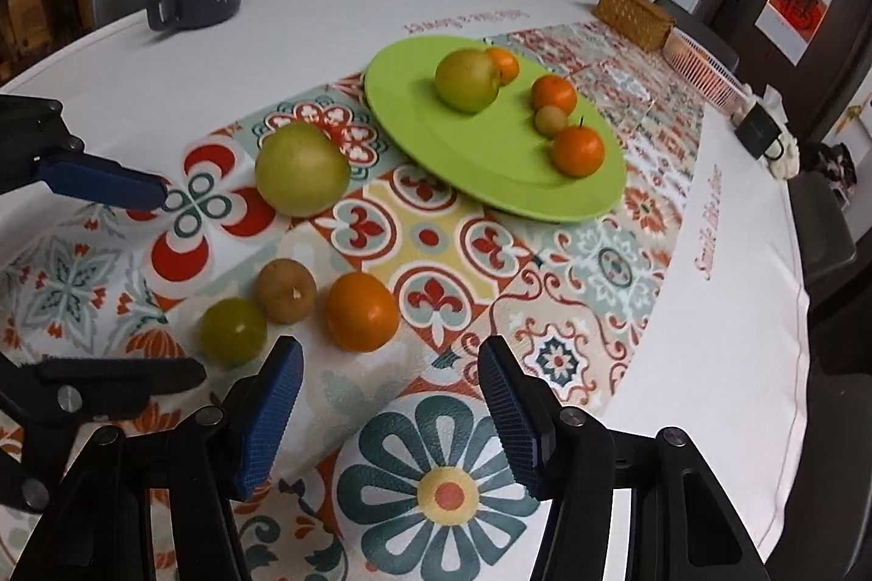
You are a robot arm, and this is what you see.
[request] What distance separates the green plate @ (491, 153) from the camera?
[reply] 0.252 m.
[request] The kiwi @ (285, 291) less wide than 0.062 m? (Y/N)
[reply] Y.
[request] How far are the kiwi @ (285, 291) and the orange @ (359, 305) from each other?
[reply] 0.031 m.
[request] How broad is the orange @ (359, 305)?
[reply] 0.030 m.
